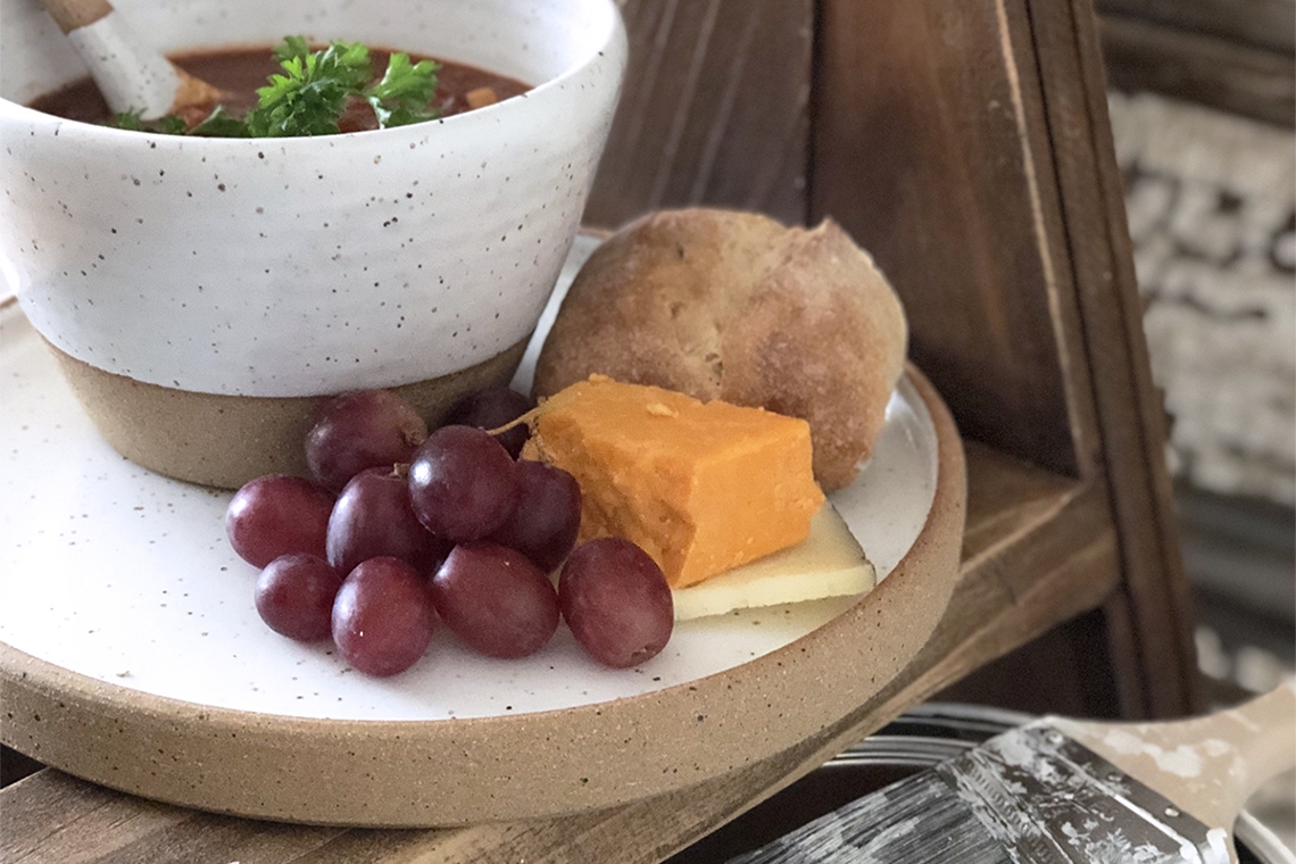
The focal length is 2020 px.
Input: Determine whether the red grape at (496, 600) is narrower than 8 mm.
Output: no
Input: Tell me how long the fresh parsley garnish is, end to end. Use mm. Just the number.
Output: 68
Input: How far from the camera would you say the white cheese slice is? Use mm. Just the number.
Output: 412
Input: What depth does the camera see the fresh parsley garnish at? Use mm. Just the number.
Output: 414
